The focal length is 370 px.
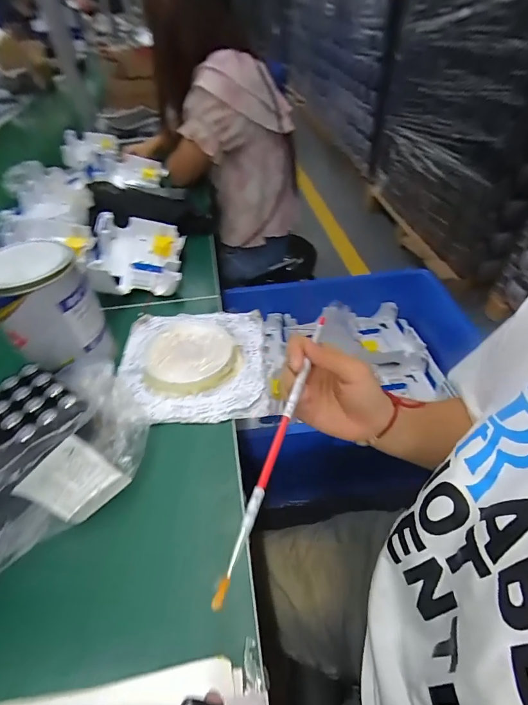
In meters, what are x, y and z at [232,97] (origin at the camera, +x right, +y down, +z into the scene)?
(-0.065, -0.524, 0.756)

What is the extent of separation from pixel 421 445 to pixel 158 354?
33.9 cm

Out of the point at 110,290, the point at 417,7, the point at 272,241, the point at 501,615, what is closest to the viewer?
the point at 501,615

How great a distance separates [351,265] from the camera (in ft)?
6.047

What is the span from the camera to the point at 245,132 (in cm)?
81.0

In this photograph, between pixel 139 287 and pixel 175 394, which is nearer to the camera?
pixel 175 394

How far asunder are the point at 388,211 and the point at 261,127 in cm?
161.1

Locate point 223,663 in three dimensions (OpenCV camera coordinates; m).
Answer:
(-0.030, 0.231, 0.273)

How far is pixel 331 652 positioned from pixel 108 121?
1.531 meters

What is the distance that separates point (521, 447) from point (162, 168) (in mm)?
969

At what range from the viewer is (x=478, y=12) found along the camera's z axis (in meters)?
1.399

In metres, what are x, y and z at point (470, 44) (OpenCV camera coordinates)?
(0.800, -1.191, 1.423)

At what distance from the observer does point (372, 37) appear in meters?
2.112

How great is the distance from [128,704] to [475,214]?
1.680 metres

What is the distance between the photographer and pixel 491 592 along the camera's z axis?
236 millimetres

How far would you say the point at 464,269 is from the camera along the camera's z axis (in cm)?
155.5

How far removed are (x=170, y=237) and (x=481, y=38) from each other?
1538mm

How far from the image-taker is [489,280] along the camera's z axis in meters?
1.560

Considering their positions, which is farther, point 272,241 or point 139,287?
point 272,241

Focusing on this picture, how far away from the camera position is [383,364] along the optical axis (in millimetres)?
814

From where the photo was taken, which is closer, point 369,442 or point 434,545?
point 434,545

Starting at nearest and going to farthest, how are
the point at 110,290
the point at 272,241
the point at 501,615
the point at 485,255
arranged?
the point at 501,615 → the point at 110,290 → the point at 272,241 → the point at 485,255

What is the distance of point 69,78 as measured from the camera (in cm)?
124.0
